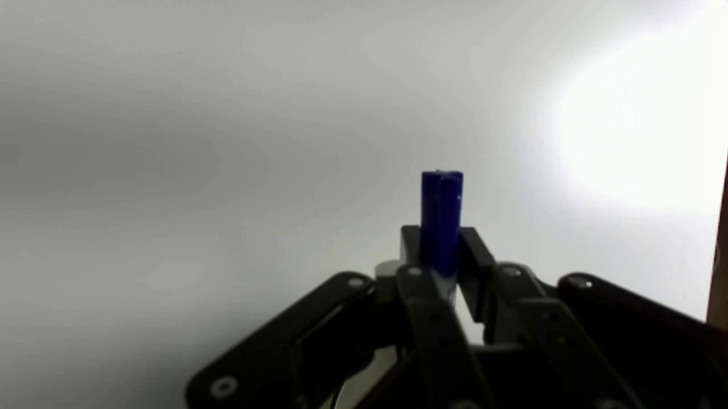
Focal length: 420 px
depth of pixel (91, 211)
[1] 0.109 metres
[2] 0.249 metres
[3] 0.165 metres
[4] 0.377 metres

2

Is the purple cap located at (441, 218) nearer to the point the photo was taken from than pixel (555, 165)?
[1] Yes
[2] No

1

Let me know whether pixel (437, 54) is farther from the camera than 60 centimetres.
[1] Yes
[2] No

2

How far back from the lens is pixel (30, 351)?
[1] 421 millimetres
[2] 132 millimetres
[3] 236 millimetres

3

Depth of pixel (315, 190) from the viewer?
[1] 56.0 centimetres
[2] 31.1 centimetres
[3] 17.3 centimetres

2

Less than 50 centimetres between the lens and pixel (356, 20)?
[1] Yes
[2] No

1

